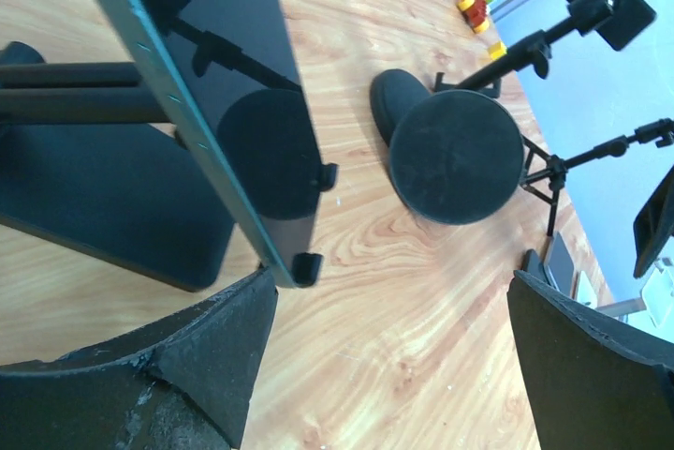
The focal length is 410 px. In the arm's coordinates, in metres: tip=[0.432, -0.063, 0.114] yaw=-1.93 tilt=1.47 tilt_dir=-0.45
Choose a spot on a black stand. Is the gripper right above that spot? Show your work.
Black stand: at (100, 187)
Going straight down, the gripper lands at: (247, 333)
Gap right in the picture ≈ -0.086 m
Gap up in the picture ≈ 0.045 m
Picture right, in the arm's axes = (cos(yaw), sin(yaw)) = (cos(-1.93), sin(-1.93)) = (-0.352, -0.936)
Picture up, in the arm's axes = (-sin(yaw), cos(yaw)) = (0.936, -0.352)
Move = gap right × picture right + gap up × picture up = -0.086 × (-0.352, -0.936) + 0.045 × (0.936, -0.352) = (0.072, 0.065) m
Goal = tip + move = (0.432, -0.063) + (0.072, 0.065) = (0.504, 0.002) m
Distance to move = √(0.072² + 0.065²) = 0.097 m
Lined up (within 0.02 m)? 0.097 ≥ 0.02, so no
